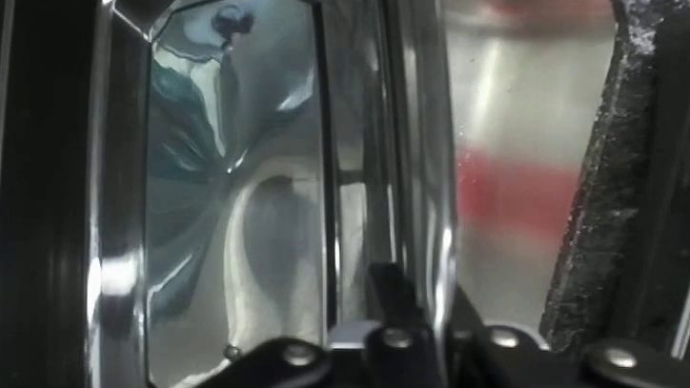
the surface at (540,139) depth (from camera)	456 millimetres.
the surface at (476,84) vs the surface at (55,46) closest	The surface at (55,46).
the surface at (10,214) depth value	200 millimetres.
